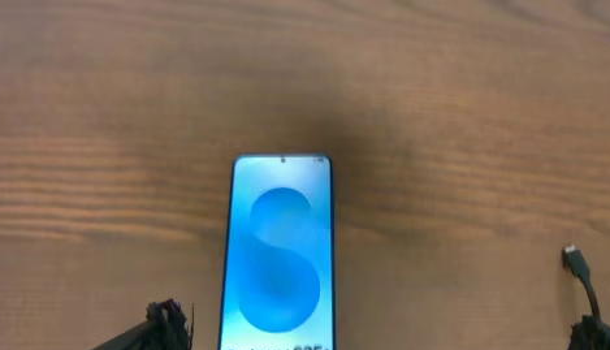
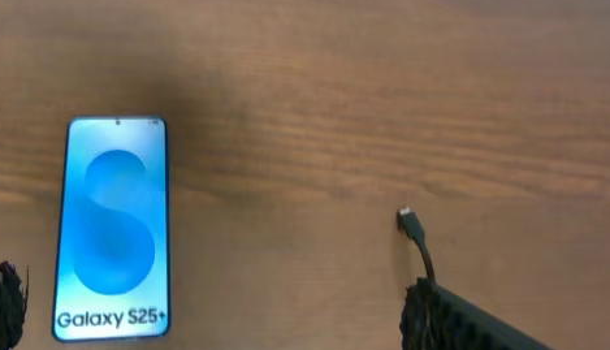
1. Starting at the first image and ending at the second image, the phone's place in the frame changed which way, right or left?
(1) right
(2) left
2
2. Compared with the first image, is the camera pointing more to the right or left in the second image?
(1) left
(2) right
2
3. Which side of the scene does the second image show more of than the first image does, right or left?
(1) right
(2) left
1
